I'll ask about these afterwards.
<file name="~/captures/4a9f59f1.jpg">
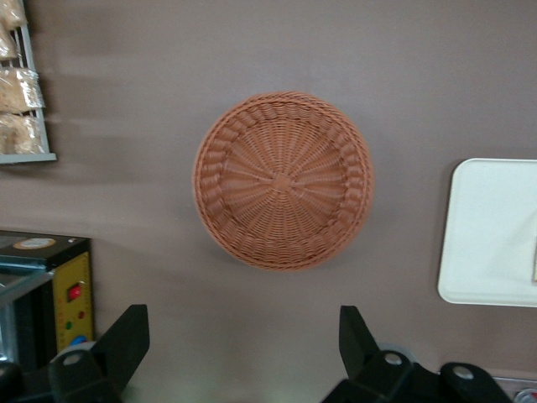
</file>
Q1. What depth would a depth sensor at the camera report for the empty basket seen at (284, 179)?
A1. Around 56.5cm

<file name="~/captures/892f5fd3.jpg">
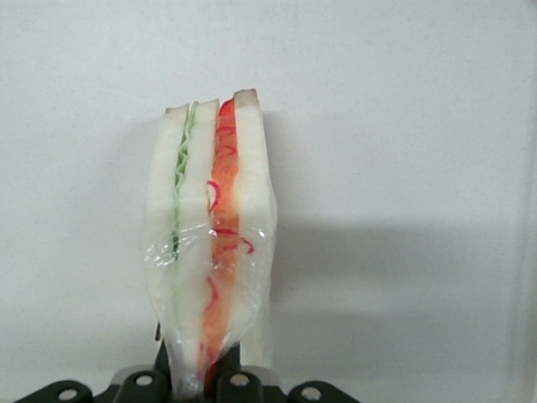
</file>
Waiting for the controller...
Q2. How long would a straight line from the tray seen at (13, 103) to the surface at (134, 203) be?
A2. Around 8.7cm

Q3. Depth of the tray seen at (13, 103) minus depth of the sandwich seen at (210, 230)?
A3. Around 9.0cm

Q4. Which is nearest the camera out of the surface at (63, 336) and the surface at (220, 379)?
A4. The surface at (220, 379)

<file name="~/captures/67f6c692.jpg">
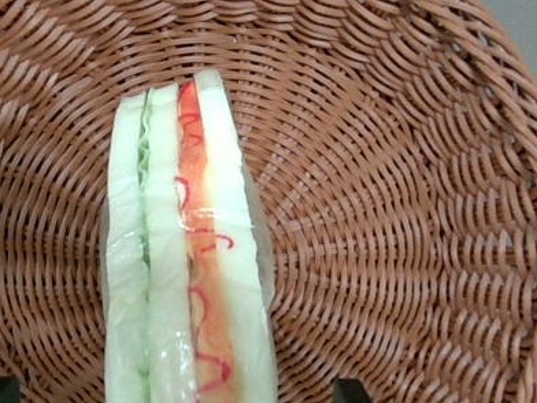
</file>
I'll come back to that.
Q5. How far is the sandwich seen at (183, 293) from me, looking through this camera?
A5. Around 15.3cm

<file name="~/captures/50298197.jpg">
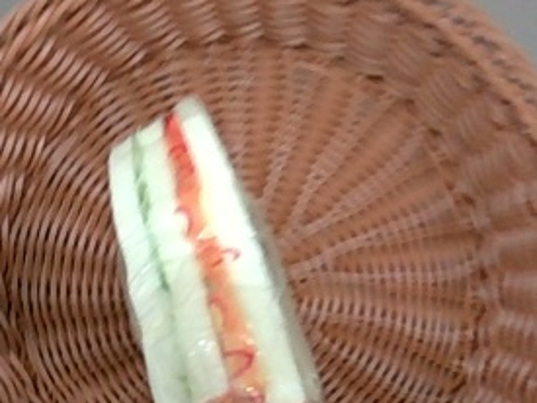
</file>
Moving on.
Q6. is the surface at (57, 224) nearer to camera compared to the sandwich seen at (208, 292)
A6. No

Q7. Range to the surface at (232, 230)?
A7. Around 26.7cm

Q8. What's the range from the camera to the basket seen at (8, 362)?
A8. Around 34.2cm

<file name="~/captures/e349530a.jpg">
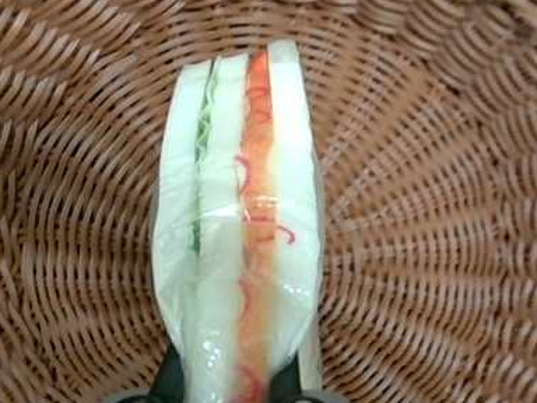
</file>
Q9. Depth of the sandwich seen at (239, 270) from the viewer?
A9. Around 14.3cm

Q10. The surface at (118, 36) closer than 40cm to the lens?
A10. Yes

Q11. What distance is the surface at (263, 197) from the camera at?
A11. Around 14.9cm

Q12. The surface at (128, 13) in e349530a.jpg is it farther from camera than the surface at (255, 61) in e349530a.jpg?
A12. Yes

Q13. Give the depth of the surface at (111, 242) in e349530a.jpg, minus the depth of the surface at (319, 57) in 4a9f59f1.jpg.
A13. -30.0cm

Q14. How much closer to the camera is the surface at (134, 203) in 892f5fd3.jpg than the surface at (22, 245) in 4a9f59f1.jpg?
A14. 32.8cm

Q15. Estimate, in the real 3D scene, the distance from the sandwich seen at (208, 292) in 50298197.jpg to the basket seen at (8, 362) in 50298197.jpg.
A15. Around 14.1cm

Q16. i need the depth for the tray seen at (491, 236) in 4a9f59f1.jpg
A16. Around 57.4cm

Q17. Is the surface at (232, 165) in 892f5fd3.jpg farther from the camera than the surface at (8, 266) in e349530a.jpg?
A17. No

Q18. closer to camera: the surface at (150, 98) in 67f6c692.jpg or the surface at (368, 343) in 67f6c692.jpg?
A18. The surface at (150, 98) in 67f6c692.jpg

